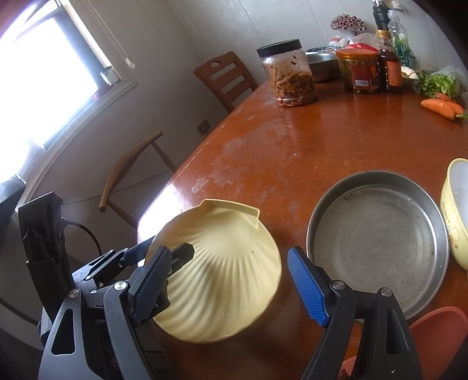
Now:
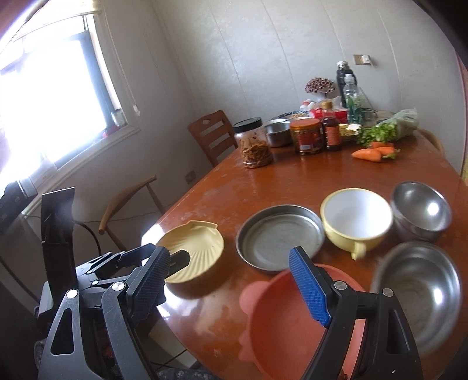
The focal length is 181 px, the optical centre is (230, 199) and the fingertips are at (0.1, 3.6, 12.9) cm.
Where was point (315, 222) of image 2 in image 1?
[426, 209]
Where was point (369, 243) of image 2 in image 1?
out of view
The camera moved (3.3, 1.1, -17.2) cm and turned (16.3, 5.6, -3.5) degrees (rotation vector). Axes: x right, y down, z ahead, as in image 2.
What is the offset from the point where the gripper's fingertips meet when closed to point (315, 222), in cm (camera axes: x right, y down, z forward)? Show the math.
Match in image 1: (426, 209)
Lens distortion: too large to triangulate
Estimated depth ~ 27.2 cm
Right of the camera ~ 13.8 cm
Down from the camera ~ 3.7 cm
From the fingertips = (right, down, depth) - fingertips = (13.8, 3.7, 27.2) - (0.1, 3.6, 12.9) = (13.7, 0.1, 14.3) cm
If I closed now, would that point be between the fingertips? no
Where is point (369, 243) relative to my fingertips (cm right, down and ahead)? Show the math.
Match in image 1: out of view, so can't triangulate
Estimated depth ~ 17.2 cm
Right of the camera ~ 17.5 cm
Down from the camera ~ 5.5 cm
From the fingertips = (right, down, depth) - fingertips = (17.5, 5.5, 17.2) - (0.1, 3.6, 12.9) = (17.4, 1.9, 4.3) cm
If I closed now, would that point be between the fingertips? no
